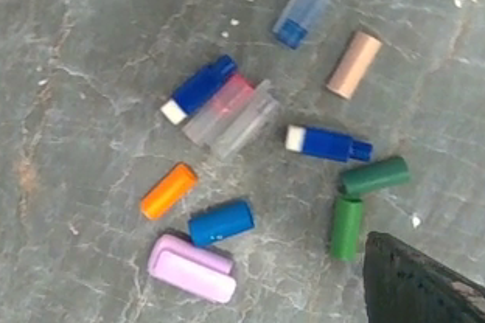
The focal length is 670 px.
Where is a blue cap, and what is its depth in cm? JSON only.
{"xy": [229, 219], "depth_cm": 33.1}
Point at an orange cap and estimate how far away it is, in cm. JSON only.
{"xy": [174, 185], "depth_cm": 33.7}
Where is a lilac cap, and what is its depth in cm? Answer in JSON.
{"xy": [193, 269], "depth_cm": 33.4}
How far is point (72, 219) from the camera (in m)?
0.36
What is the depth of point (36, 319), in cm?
37.0
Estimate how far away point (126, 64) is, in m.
0.34
